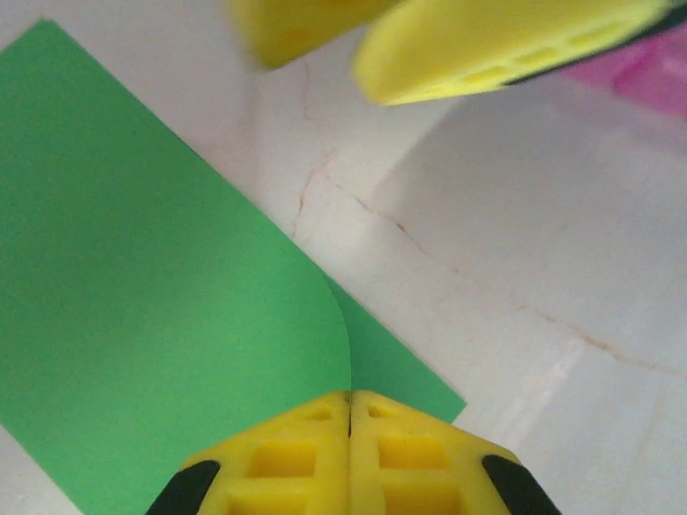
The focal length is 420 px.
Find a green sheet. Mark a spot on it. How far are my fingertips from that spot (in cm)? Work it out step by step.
Where the fingertips would meet: at (351, 414), depth ≈ 9.4 cm
Green sheet: at (167, 322), depth ≈ 13.4 cm
Forward = object depth - fingertip depth = 13.4 - 9.4 = 4.0 cm
Right of the fingertips ≈ -5.8 cm
Down from the fingertips ≈ -1.4 cm
Distance = √(forward² + right² + down²) = √(4.0² + (-5.8)² + (-1.4)²) = 7.2 cm
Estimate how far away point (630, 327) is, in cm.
14.0
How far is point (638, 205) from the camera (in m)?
0.148
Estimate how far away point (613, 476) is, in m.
0.131
